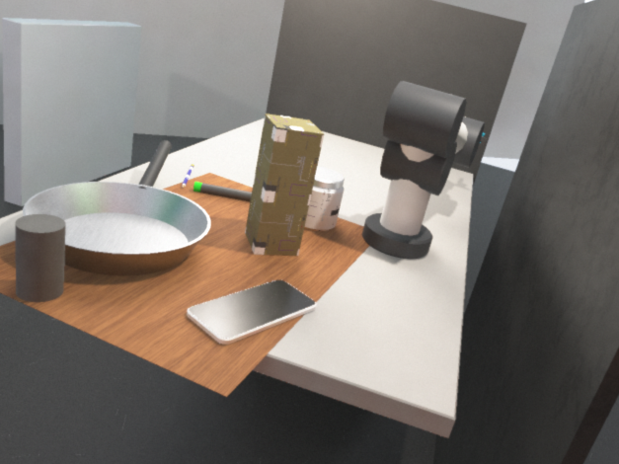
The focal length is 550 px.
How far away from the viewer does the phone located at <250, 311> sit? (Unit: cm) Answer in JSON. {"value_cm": 68.8}
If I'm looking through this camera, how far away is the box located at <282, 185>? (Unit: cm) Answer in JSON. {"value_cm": 81.2}
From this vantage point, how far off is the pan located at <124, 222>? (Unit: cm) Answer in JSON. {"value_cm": 85.5}
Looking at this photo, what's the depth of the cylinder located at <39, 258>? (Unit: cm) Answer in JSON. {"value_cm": 61.8}
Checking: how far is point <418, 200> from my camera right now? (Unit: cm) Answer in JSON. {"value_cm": 92.9}
